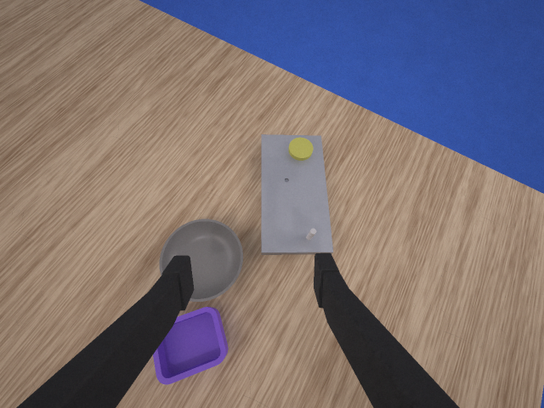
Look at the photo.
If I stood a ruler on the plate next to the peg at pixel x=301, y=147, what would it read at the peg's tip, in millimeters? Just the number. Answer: 7
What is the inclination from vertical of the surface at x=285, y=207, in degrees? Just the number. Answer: 90
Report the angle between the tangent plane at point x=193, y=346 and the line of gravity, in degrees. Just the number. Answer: 90
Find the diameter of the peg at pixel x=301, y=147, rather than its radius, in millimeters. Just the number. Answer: 35
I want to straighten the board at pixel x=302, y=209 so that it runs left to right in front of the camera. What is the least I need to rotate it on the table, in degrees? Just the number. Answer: 89
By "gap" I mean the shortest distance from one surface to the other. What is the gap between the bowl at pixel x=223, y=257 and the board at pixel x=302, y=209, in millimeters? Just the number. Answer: 24
